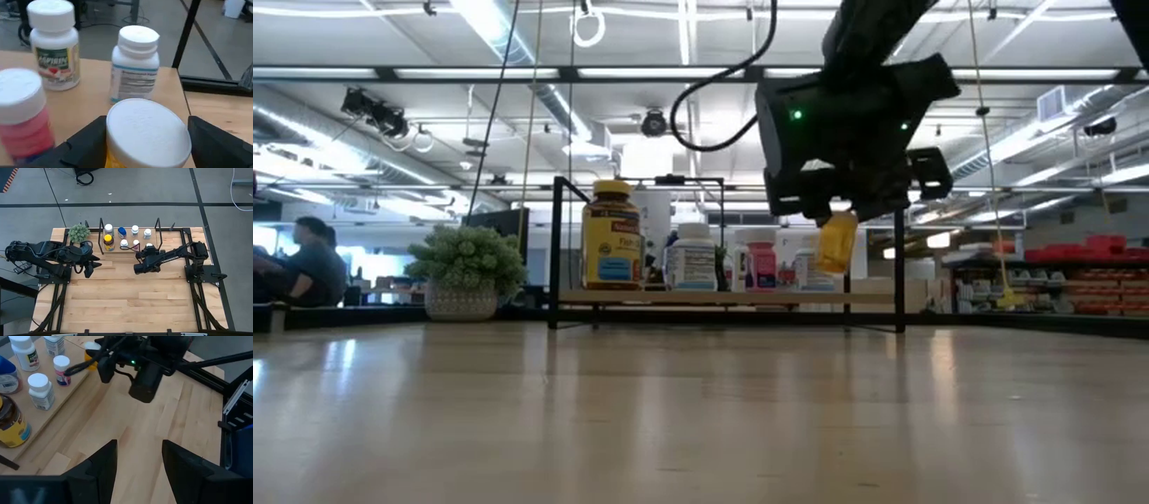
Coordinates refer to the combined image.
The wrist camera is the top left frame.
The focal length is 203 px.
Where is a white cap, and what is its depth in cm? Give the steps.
Position in the image: (148, 139)
Edge pixels: (106, 117), (187, 157)
Size in pixels = sqrt((187 - 106)^2 + (157 - 117)^2) = 90 px
Physical size ≈ 4.2 cm
Depth = focal length * physical size / size in pixels = 203 * 4.2 / 90 = 9.5 cm
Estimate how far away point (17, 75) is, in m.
0.14
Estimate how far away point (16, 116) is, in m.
0.13
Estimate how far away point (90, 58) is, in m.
1.95
